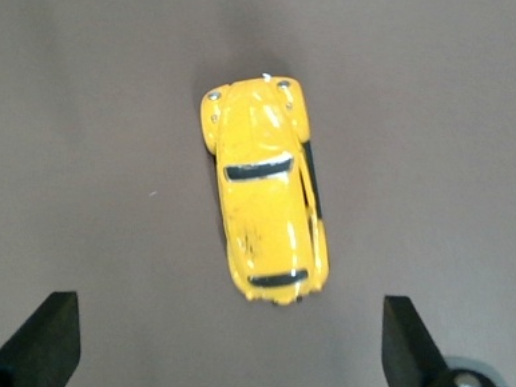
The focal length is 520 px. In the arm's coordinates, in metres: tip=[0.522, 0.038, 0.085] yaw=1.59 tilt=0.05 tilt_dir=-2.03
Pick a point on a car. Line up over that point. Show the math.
Car: at (266, 207)
Spot straight below the gripper: (248, 246)
Offset right in the picture ≈ 0.008 m
Offset up in the picture ≈ 0.017 m
Picture right, in the arm's axes = (cos(yaw), sin(yaw)) = (cos(1.59), sin(1.59)) = (-0.019, 1.000)
Picture up, in the arm's axes = (-sin(yaw), cos(yaw)) = (-1.000, -0.019)
Move = offset right × picture right + offset up × picture up = 0.008 × (-0.019, 1.000) + 0.017 × (-1.000, -0.019) = (-0.017, 0.008) m
New position = tip + move = (0.522, 0.038) + (-0.017, 0.008) = (0.505, 0.046) m
Length of the move = √((-0.017)² + 0.008²) = 0.019 m
Lined up before the move (within 0.02 m)? 0.019 < 0.02, so yes
